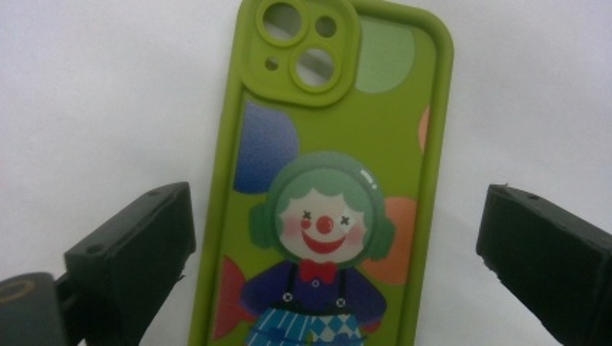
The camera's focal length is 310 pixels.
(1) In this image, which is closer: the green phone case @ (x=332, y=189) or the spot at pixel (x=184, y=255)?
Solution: The spot at pixel (x=184, y=255)
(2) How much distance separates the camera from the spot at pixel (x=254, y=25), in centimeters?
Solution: About 10.2cm
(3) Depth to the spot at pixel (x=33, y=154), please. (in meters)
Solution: About 0.109m
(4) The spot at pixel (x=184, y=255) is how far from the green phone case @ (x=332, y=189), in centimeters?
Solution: About 5.0cm
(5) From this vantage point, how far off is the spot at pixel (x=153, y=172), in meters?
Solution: About 0.113m
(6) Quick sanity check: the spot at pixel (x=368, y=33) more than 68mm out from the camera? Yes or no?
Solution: Yes
